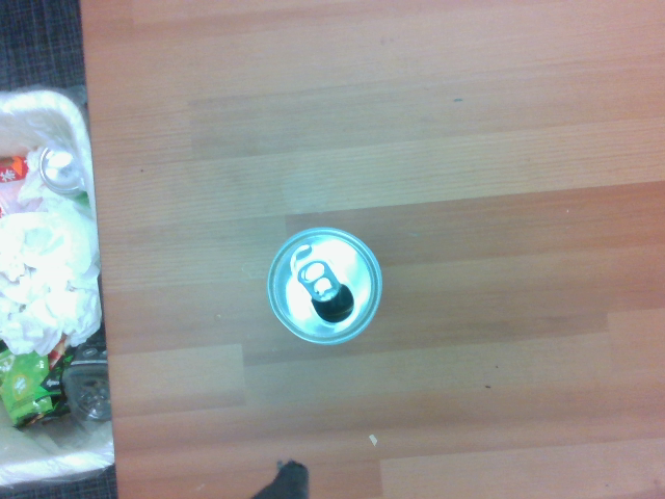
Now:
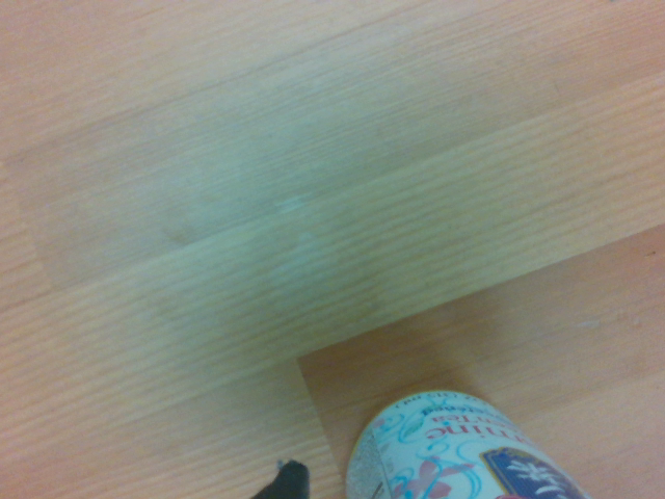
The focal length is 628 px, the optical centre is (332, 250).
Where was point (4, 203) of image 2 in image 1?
[184, 119]
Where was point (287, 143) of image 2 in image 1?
[305, 125]
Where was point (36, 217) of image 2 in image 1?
[195, 128]
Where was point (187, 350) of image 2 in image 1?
[240, 199]
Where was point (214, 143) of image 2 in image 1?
[275, 117]
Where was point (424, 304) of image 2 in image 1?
[345, 206]
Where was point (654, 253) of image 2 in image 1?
[448, 211]
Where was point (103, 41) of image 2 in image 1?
[242, 65]
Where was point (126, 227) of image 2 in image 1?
[230, 142]
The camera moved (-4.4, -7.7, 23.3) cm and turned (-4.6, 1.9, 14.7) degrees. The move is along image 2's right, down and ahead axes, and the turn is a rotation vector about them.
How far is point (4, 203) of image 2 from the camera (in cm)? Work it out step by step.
In image 1: (184, 119)
Lens distortion: small
Corrected for the turn = (184, 119) rotated by (4.6, -1.9, -14.7) degrees = (123, 111)
Disparity in x = 123 - 4 = 119 px
Pixels from centre = 123 - 332 = -209 px
Depth = (focal length * move right - pixels from centre * move ahead) / disparity = (628 * (-4.4) - (-209) * 23.3) / 119 = (-2763.2 - (-4869.7)) / 119 = 2106.5 / 119 = 17.7 cm
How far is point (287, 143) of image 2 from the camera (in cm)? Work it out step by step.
In image 1: (305, 125)
Lens distortion: small
Corrected for the turn = (305, 125) rotated by (4.6, -1.9, -14.7) degrees = (246, 86)
Disparity in y = 86 - 143 = -57 px
Pixels from centre = 86 - 250 = -164 px
Depth = (focal length * move down - pixels from centre * move ahead) / disparity = (628 * (-7.7) - (-164) * 23.3) / (-57) = (-4835.6 - (-3821.2)) / (-57) = -1014.4 / (-57) = 17.8 cm
